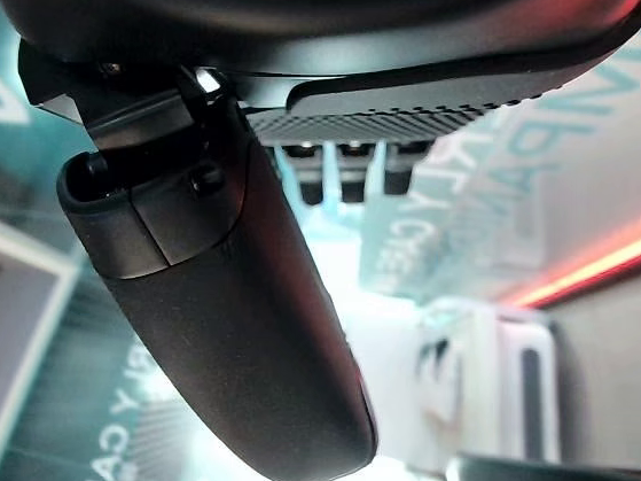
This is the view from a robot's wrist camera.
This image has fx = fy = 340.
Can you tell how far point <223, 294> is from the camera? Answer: 0.062 metres.
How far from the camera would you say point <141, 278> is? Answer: 0.059 metres.
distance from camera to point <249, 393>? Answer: 0.070 metres.
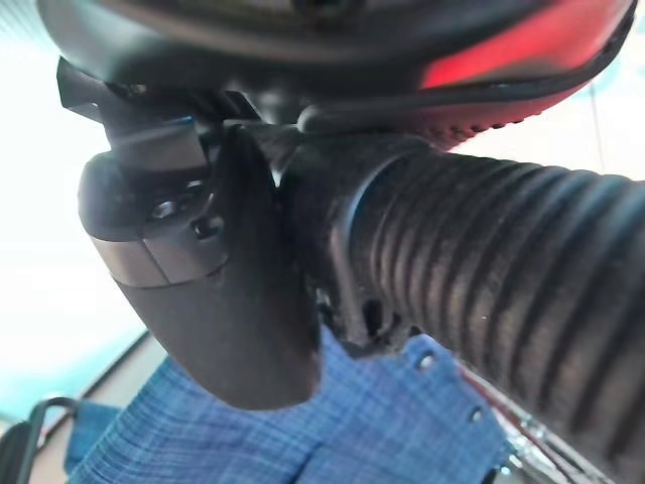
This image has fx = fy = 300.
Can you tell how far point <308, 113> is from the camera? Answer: 0.060 metres.
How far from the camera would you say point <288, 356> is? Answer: 0.077 metres.
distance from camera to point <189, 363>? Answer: 0.073 metres.
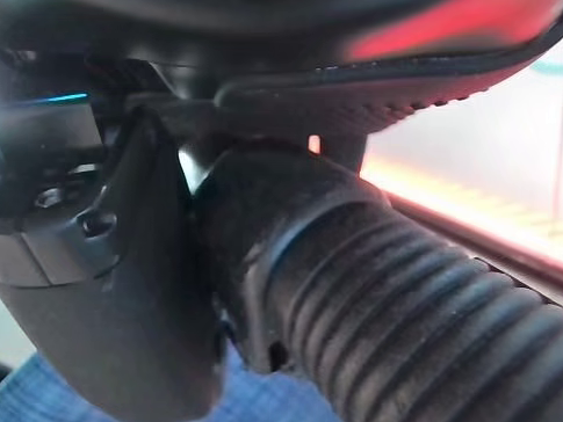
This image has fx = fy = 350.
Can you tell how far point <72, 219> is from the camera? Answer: 0.050 metres.
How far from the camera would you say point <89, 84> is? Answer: 0.059 metres.
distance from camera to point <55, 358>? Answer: 0.060 metres.
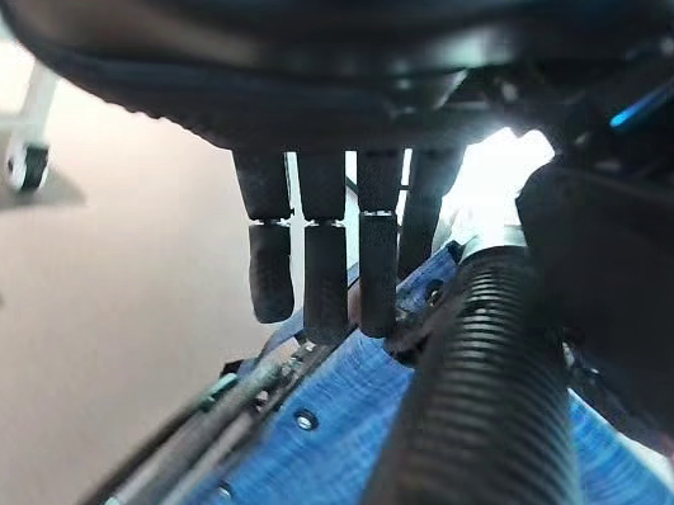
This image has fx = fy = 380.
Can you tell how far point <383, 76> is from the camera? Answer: 0.060 metres.
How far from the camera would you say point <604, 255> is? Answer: 0.055 metres.
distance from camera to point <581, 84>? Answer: 0.056 metres.
